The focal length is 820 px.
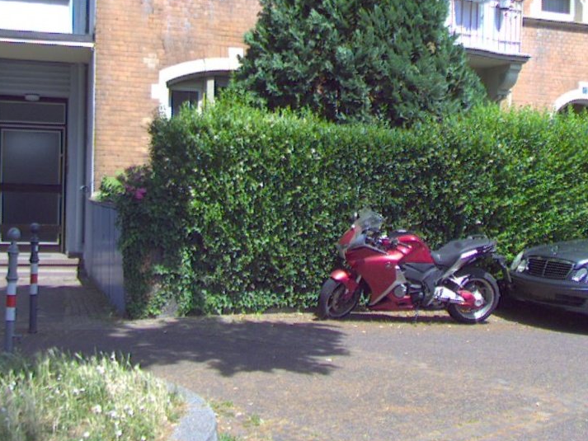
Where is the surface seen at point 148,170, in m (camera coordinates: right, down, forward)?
(-1.61, -0.54, 8.91)

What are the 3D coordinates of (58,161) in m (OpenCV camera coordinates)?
(-4.02, -0.97, 13.69)

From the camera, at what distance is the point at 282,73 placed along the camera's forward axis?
419 inches

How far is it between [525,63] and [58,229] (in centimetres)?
913

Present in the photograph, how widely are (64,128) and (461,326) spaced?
308 inches

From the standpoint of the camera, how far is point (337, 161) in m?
9.44

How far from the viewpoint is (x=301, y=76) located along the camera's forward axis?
1073 cm

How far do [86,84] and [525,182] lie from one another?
7.15 meters

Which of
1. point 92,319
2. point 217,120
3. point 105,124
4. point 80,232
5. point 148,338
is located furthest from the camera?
point 80,232

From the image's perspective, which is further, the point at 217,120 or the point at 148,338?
the point at 217,120

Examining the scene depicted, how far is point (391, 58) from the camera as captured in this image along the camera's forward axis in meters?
10.4

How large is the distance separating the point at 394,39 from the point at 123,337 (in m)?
5.49

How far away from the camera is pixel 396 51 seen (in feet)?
34.1

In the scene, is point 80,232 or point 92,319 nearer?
point 92,319

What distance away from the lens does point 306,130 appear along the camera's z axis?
30.3 ft

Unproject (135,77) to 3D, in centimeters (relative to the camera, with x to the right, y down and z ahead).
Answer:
(-250, -215, 1266)

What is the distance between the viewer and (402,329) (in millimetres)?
8519

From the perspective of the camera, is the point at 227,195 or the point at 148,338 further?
the point at 227,195

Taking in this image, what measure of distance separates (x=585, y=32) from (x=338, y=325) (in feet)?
34.5

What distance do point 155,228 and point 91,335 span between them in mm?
1544

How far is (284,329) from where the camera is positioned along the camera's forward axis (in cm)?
831

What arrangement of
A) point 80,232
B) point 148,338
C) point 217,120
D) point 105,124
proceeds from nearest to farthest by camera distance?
point 148,338 < point 217,120 < point 105,124 < point 80,232

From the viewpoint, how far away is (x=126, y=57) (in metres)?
12.5
